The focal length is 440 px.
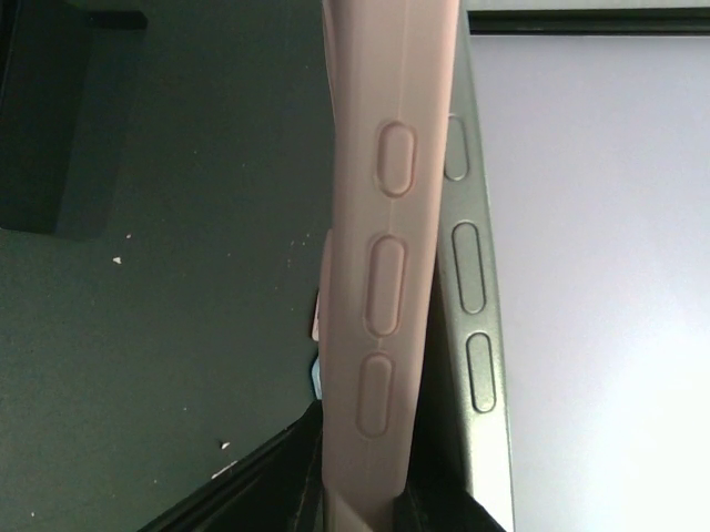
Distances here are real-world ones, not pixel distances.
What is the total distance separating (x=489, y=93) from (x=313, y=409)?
791mm

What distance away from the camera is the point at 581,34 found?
71.2 cm

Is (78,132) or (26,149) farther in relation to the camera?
(78,132)

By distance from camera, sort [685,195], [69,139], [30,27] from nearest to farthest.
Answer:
[30,27] < [69,139] < [685,195]

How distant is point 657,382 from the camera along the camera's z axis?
67.5 cm

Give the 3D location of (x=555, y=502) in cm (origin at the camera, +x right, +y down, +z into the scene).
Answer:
(33.1, 39.1, 72.1)

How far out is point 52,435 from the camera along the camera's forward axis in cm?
26.6

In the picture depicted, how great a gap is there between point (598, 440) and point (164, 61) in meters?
0.783

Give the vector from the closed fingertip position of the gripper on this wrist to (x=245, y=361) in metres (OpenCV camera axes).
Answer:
(-0.119, 0.066, 0.370)

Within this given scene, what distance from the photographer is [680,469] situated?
2.179 ft

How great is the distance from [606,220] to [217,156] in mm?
618

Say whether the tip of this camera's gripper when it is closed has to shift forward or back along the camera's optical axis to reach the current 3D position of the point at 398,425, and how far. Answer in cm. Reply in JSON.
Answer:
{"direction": "back", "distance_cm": 4.1}

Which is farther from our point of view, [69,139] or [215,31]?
[215,31]

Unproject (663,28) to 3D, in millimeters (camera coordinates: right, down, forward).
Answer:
(473, -371, 665)

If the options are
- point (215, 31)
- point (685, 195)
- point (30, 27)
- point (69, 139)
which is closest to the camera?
point (30, 27)

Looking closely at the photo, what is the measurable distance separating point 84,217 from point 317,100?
0.326 m

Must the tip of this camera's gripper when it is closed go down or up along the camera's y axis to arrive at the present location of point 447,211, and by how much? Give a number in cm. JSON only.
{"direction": "up", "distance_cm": 4.1}

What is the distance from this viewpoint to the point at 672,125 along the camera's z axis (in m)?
0.672

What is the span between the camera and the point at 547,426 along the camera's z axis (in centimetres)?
72.5

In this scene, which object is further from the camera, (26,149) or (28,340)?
(28,340)

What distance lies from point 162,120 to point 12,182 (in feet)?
0.366

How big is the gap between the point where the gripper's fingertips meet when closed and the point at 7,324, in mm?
229

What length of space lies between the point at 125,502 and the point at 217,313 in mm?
165

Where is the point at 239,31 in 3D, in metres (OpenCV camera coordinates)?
(-0.097, -0.196, 0.358)

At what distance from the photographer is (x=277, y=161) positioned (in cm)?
45.3

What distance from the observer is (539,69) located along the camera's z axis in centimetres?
73.4

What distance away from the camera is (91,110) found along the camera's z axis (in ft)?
0.808
